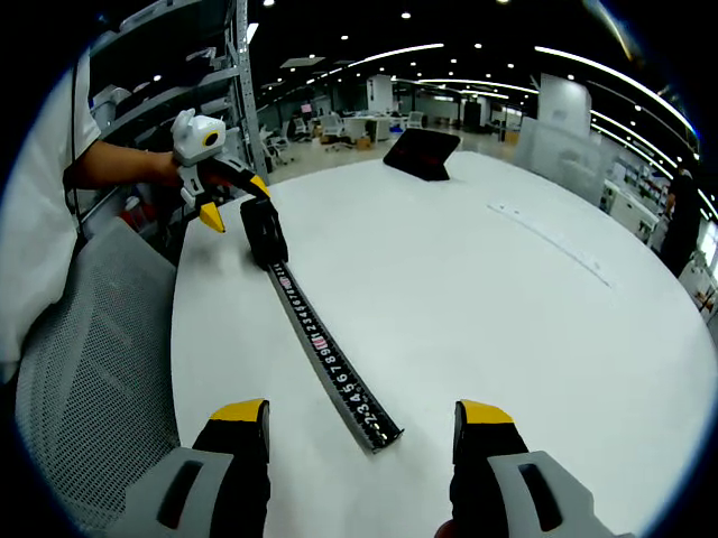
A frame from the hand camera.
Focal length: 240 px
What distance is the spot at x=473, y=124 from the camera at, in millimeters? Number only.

4325

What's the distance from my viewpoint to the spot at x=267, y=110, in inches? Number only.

157.9

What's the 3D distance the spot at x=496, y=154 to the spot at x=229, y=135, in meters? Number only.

4.586

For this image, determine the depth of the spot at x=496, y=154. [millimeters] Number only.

3542

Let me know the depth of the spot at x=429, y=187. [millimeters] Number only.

493

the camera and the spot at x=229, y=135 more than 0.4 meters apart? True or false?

true

